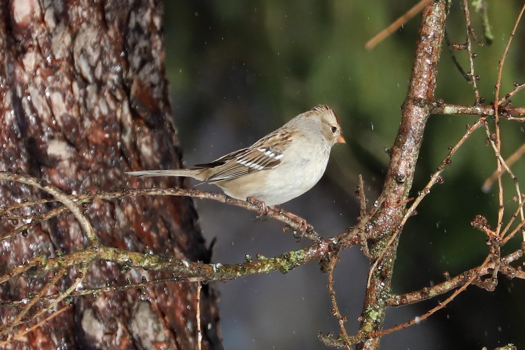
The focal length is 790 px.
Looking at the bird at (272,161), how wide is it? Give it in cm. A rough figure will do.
5
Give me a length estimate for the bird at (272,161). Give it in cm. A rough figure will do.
15
